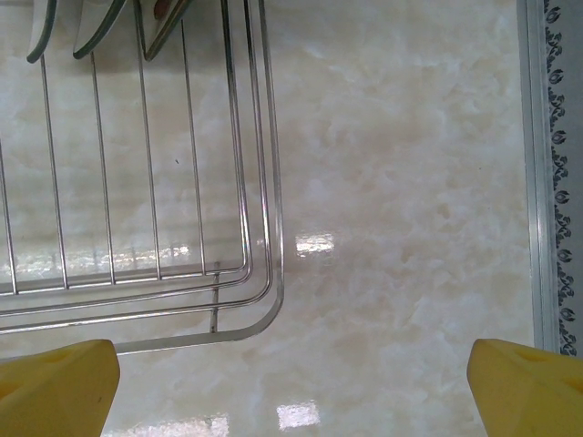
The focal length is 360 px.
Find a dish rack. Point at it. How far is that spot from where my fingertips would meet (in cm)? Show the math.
Where the fingertips would meet: pixel (294, 357), depth ≈ 9.3 cm
Dish rack: pixel (142, 218), depth ≈ 26.1 cm
Forward = object depth - fingertip depth = 26.1 - 9.3 = 16.8 cm
Right of the fingertips ≈ -11.0 cm
Down from the fingertips ≈ -3.8 cm
Straight-line distance = √(forward² + right² + down²) = √(16.8² + (-11.0)² + (-3.8)²) = 20.4 cm
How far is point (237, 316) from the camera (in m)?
0.273
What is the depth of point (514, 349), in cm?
8.3
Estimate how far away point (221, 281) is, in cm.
27.0
